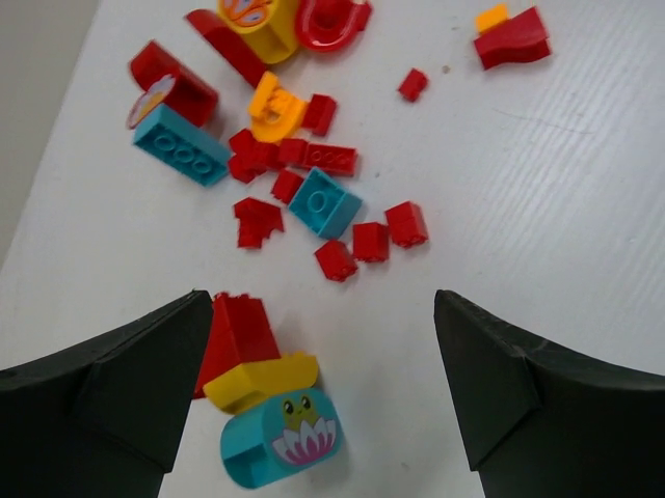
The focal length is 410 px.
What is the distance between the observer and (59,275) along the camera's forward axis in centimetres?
45.8

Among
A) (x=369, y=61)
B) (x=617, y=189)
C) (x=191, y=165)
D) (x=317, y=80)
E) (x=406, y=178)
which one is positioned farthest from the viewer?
(x=191, y=165)

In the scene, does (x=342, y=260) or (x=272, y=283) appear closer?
(x=342, y=260)

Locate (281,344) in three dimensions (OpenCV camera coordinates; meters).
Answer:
(-0.036, 0.060, 0.269)

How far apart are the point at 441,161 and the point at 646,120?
9.2 centimetres

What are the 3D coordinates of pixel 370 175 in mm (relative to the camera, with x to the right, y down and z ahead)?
(21, -48, 248)

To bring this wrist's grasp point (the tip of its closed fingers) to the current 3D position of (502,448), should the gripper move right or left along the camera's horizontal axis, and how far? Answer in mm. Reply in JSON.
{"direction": "right", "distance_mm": 42}

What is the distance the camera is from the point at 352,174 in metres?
0.249

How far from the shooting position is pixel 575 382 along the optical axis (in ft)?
0.209

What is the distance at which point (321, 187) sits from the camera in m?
0.249

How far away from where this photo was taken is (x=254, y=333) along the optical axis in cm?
22.0

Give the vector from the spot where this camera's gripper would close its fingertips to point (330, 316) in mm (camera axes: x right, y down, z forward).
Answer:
(3, 22, 101)

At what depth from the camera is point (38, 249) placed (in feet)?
1.631

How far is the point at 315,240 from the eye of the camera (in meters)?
0.265

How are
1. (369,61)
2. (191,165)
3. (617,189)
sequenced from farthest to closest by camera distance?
(191,165) > (369,61) > (617,189)

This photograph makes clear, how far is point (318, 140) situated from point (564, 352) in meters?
0.220

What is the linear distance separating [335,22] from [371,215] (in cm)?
13.2

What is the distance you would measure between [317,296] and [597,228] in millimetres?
155

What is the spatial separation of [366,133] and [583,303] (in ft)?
0.501

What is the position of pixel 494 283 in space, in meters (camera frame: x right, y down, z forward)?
(0.078, 0.014, 0.200)

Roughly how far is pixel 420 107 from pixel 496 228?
8.5 centimetres

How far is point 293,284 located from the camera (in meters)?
0.270

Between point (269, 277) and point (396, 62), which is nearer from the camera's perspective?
point (396, 62)

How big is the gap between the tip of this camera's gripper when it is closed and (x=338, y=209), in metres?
0.094

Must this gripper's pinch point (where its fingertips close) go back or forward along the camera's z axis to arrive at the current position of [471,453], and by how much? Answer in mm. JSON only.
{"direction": "back", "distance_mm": 40}

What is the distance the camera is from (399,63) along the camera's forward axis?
0.247 m

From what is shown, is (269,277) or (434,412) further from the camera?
(269,277)
